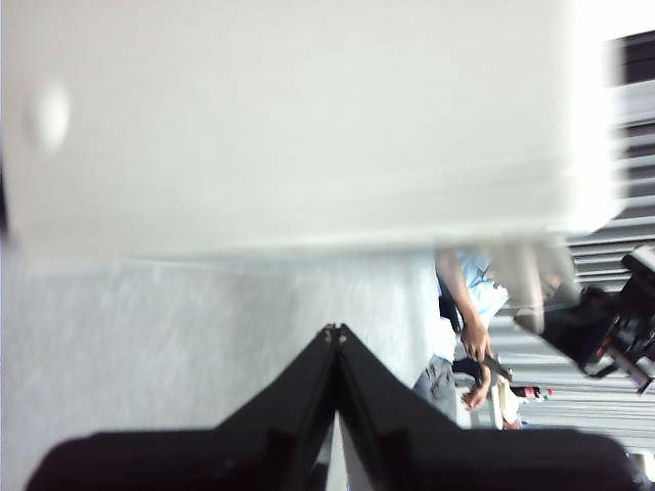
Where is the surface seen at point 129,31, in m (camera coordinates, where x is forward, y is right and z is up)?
(0.127, -0.056, 0.058)

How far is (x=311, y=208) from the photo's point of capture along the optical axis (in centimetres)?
12.2

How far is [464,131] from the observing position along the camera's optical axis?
0.356ft

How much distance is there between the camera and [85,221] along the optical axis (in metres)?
0.145

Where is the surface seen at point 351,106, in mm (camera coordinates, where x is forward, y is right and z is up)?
(114, 4, 34)

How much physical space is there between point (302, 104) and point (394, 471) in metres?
0.087

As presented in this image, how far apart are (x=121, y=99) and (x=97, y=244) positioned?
0.046 meters

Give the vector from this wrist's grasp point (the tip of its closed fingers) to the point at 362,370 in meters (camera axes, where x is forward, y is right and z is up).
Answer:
(-0.023, 0.005, 0.003)

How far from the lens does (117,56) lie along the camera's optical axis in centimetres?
12.9

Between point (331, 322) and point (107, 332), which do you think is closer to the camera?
point (107, 332)

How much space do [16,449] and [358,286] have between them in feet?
1.340

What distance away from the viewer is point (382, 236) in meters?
0.118

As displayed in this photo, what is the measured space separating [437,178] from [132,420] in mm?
206

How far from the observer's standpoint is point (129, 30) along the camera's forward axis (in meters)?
0.127

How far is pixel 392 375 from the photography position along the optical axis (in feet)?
0.323

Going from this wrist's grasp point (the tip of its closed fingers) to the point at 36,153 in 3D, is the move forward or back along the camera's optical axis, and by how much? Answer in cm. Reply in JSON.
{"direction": "forward", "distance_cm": 2.0}

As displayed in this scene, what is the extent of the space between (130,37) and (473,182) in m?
0.099

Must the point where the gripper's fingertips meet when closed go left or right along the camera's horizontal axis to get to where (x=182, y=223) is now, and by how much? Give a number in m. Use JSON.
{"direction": "left", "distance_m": 0.045}

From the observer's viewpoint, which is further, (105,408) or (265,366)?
(265,366)

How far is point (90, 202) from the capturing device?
0.466 feet

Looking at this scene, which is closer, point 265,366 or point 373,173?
point 373,173

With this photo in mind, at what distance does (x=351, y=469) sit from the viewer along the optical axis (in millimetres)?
102

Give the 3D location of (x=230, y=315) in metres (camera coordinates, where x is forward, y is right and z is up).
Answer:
(0.319, -0.072, -0.048)

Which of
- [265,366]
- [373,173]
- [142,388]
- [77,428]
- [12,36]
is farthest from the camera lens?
[265,366]

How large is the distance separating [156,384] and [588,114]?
0.238 metres

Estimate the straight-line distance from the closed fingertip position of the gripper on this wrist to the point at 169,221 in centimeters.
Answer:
6.3

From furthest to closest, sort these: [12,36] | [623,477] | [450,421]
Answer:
[12,36]
[450,421]
[623,477]
